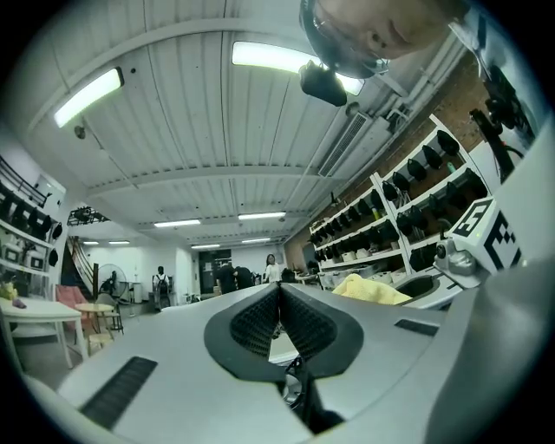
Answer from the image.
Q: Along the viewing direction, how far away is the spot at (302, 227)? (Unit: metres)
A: ~4.594 metres
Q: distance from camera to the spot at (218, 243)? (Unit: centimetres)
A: ~465.4 centimetres
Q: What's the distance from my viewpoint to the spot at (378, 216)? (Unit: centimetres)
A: ~168.4 centimetres
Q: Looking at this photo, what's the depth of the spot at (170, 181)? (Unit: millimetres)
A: ~1874 millimetres
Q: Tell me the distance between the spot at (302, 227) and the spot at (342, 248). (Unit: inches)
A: ~96.2 inches
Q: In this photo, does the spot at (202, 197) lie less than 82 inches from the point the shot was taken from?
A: No
